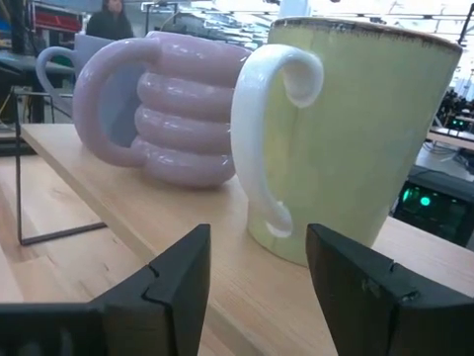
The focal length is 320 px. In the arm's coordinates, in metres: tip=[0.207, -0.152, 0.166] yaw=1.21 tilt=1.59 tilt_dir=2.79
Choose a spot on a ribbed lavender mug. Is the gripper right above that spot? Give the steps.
Ribbed lavender mug: at (181, 144)
Spot straight below the gripper: (231, 333)
Gap right in the image ≈ -0.044 m
Gap up in the image ≈ 0.125 m
Image right, in the arm's axes = (cos(yaw), sin(yaw)) = (cos(1.21), sin(1.21)) = (0.353, 0.936)
Image up, in the arm's axes = (-sin(yaw), cos(yaw)) = (-0.936, 0.353)
Move = gap right * image right + gap up * image up = -0.044 * (0.353, 0.936) + 0.125 * (-0.936, 0.353) = (-0.133, 0.003) m
New position = tip + move = (0.207, -0.152) + (-0.133, 0.003) = (0.074, -0.149) m
Distance to move = sqrt((-0.133)^2 + 0.003^2) = 0.133 m
Lined up (within 0.02 m)? 0.133 >= 0.02, so no
